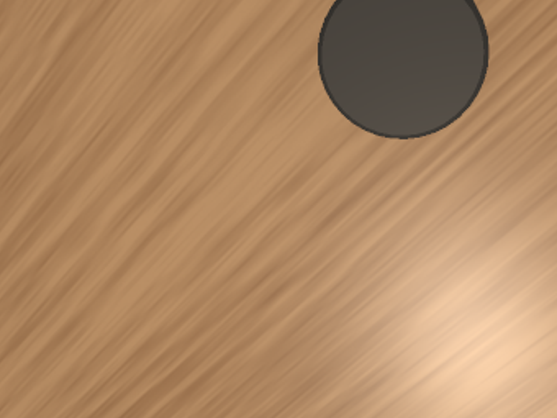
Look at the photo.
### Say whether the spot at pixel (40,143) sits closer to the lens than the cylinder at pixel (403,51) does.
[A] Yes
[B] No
B

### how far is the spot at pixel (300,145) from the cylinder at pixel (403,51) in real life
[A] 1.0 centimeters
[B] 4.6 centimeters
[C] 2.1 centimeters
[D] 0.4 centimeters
B

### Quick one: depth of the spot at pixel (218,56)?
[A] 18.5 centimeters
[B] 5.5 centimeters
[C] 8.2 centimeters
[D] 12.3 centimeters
A

